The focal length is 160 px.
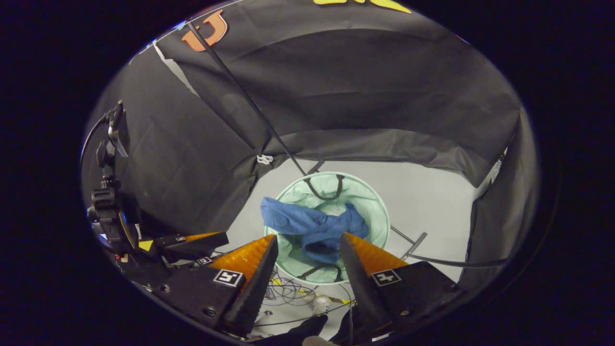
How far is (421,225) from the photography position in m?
0.525

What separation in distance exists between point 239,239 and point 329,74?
1212 mm

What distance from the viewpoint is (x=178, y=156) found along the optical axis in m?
0.721

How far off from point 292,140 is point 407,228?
800 mm

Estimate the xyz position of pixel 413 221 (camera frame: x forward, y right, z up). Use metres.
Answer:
(0.552, 0.477, -0.231)

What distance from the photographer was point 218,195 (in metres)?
1.001

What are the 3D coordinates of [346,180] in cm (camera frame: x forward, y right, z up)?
(36.5, 9.2, -1.0)

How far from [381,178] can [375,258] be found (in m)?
0.750

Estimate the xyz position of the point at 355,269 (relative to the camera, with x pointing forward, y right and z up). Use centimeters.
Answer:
(8.8, 3.4, -7.6)

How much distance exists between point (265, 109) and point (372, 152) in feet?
1.984

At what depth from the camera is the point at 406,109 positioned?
1.697 ft

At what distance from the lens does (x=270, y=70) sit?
17.38 inches

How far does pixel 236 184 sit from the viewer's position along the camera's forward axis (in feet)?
3.595

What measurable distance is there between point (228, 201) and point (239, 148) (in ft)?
1.597

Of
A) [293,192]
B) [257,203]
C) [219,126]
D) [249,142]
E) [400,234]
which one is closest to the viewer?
[293,192]

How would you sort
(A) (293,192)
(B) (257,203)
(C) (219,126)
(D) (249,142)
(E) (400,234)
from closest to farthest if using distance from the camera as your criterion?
(A) (293,192) < (E) (400,234) < (C) (219,126) < (D) (249,142) < (B) (257,203)

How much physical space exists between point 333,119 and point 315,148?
245mm

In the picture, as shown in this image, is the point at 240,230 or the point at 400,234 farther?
the point at 240,230

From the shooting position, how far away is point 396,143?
2.334 ft

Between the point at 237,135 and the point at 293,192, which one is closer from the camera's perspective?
the point at 293,192

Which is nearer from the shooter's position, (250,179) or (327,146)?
(327,146)

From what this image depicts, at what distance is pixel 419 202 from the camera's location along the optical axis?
0.593 metres

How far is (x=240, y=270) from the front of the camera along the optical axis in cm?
7.7
